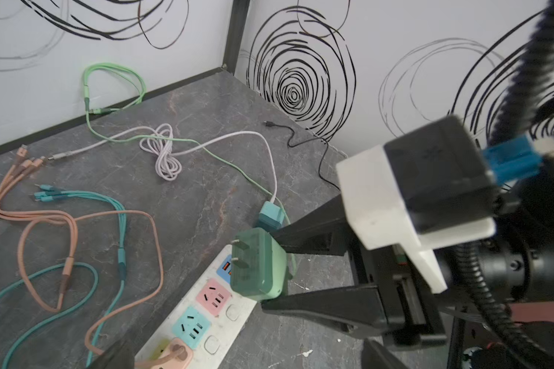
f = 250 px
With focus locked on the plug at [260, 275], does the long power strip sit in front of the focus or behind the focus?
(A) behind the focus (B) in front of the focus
(A) behind the focus

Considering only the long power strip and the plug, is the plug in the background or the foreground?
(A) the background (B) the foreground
(B) the foreground

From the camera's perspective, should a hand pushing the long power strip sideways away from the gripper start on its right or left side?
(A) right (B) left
(A) right

